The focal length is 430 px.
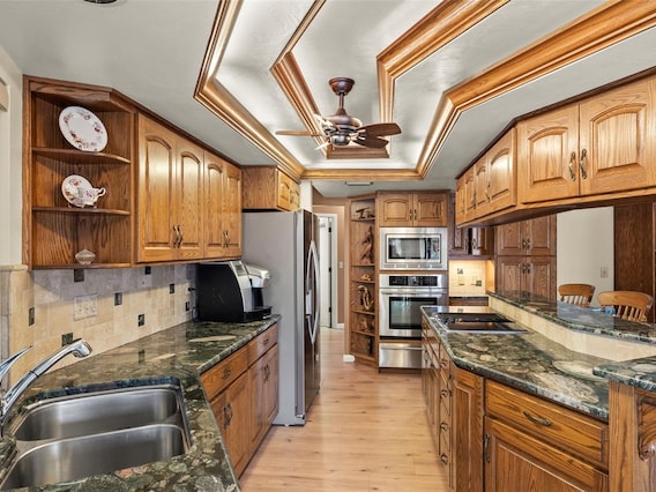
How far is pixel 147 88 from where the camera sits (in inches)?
75.6

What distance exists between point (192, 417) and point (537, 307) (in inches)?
85.7

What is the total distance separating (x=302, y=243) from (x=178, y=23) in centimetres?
235

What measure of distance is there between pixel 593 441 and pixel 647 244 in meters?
4.14

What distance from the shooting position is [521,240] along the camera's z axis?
4.75m

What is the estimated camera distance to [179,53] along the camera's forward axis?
1578 millimetres

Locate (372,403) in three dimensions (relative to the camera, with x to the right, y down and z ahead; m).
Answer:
(0.42, 1.48, 3.97)

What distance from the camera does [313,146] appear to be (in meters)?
3.45

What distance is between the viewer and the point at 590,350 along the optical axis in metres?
2.03

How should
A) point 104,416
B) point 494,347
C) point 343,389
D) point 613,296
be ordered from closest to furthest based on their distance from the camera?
point 104,416 < point 494,347 < point 613,296 < point 343,389

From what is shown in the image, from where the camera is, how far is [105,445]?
150cm

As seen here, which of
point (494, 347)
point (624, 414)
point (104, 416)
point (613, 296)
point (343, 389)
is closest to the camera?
point (624, 414)

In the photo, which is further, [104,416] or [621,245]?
[621,245]

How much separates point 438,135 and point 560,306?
138cm

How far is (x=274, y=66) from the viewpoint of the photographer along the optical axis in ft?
6.61

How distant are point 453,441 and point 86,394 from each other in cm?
172

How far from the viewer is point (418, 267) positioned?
492cm

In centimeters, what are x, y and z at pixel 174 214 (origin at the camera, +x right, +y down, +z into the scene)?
(-89, -19, 252)

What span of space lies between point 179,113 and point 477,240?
3747mm

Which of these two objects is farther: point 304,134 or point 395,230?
point 395,230

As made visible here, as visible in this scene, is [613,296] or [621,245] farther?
[621,245]

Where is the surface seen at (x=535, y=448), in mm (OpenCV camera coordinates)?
(803, 785, 1621)

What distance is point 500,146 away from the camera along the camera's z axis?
8.35ft
